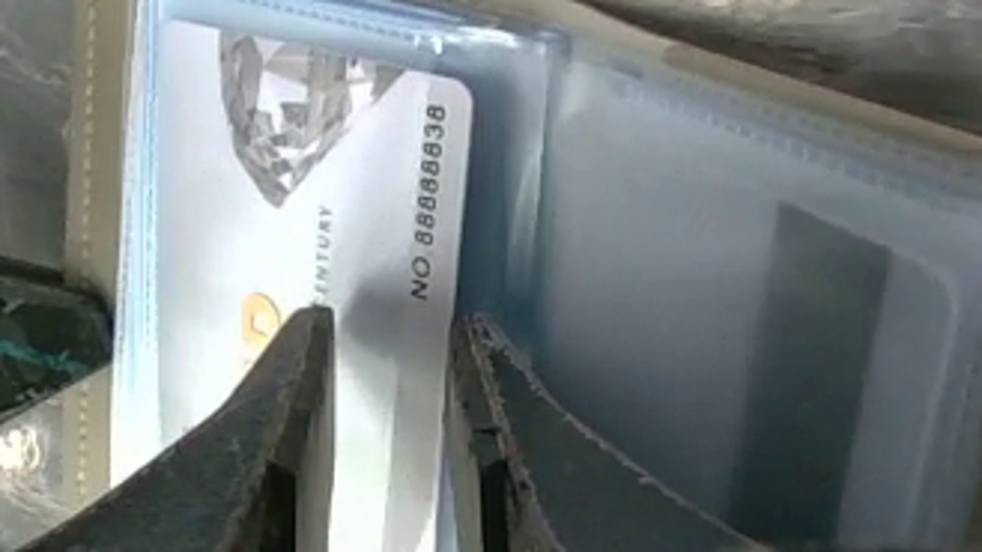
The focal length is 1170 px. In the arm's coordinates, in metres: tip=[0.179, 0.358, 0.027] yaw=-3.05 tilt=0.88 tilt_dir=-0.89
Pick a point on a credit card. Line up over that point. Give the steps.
Credit card: at (311, 168)
Going straight down, the gripper lands at: (398, 334)
Gap right in the picture: about -0.012 m
Gap up in the picture: about 0.020 m
Picture right, in the arm's axes = (cos(yaw), sin(yaw)) = (cos(-3.05), sin(-3.05)) = (-0.996, -0.091)
Picture up, in the arm's axes = (-sin(yaw), cos(yaw)) = (0.091, -0.996)
Move = gap right * picture right + gap up * picture up = -0.012 * (-0.996, -0.091) + 0.020 * (0.091, -0.996) = (0.014, -0.019) m
New position = tip + move = (0.179, 0.358) + (0.014, -0.019) = (0.193, 0.339) m
Length of the move = sqrt(0.014^2 + (-0.019)^2) = 0.024 m
Lined up already (within 0.02 m)? 0.024 >= 0.02, so no
